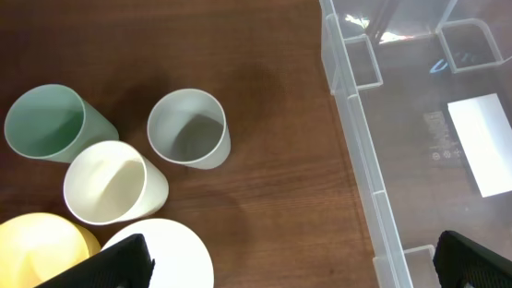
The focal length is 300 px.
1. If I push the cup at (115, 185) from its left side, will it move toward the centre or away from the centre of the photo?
Toward the centre
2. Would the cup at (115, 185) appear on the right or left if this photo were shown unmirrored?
Left
